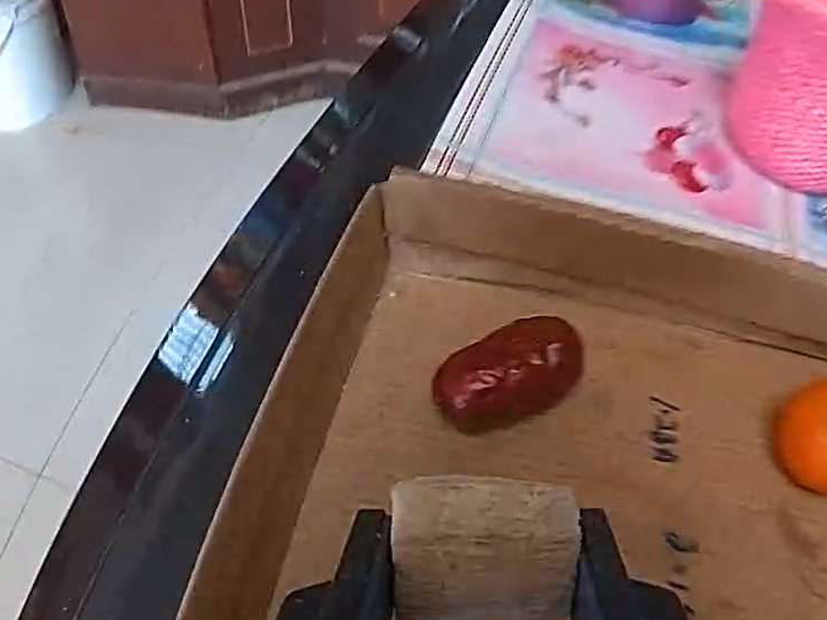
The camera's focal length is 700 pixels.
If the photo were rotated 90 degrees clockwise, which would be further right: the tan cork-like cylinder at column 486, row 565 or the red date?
the red date
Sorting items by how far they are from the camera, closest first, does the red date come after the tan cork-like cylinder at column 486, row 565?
yes
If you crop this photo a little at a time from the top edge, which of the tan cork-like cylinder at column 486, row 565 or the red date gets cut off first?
the red date
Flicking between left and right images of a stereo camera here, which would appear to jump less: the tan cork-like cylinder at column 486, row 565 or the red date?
the red date
